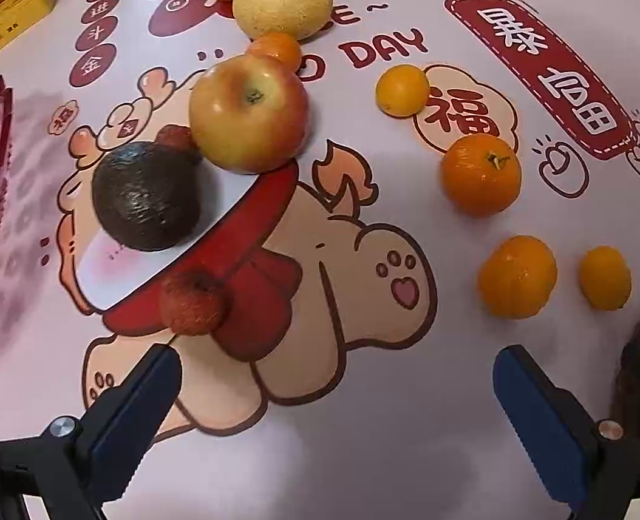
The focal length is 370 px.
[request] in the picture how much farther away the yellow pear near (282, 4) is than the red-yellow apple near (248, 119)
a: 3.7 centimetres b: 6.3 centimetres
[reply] a
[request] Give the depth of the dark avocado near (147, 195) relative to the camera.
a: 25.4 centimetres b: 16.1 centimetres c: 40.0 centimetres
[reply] b
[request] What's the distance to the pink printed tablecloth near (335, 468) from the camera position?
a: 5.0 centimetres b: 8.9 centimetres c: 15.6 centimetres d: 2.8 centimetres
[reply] c
